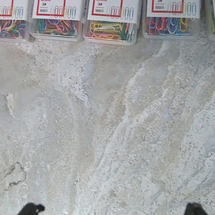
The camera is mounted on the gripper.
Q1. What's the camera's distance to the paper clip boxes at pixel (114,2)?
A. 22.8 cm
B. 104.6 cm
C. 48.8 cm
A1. A

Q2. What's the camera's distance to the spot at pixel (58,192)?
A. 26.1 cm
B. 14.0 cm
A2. A

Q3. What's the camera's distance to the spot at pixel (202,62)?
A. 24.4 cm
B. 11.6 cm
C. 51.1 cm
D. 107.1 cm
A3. A

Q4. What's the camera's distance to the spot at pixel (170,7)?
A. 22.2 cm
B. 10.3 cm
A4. A

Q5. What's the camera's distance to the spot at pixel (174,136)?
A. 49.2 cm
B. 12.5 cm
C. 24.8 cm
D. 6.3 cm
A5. C

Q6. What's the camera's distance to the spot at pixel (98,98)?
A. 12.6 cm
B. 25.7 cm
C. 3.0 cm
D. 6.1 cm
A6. B

